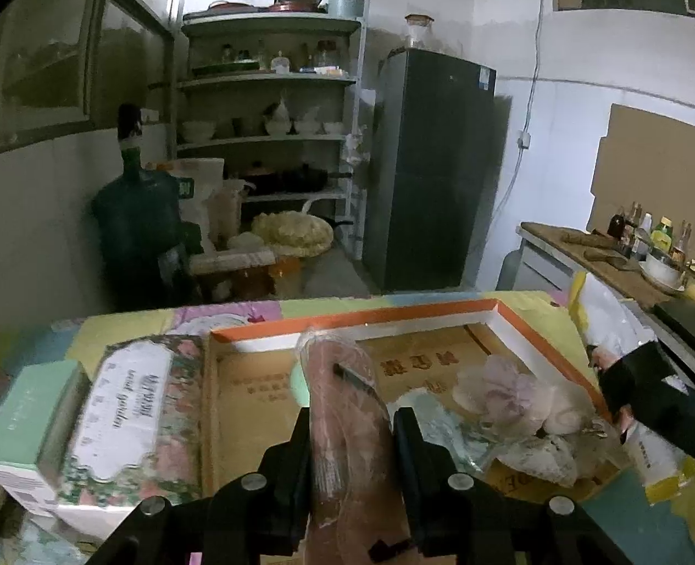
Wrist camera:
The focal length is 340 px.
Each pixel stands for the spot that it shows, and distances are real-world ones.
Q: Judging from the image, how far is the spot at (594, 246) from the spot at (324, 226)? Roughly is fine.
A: 978 millimeters
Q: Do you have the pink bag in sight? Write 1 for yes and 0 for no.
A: 1
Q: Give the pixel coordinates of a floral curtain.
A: I can't find the floral curtain in this picture.
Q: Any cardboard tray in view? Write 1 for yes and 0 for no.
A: 1
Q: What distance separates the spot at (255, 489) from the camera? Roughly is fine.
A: 68 millimeters
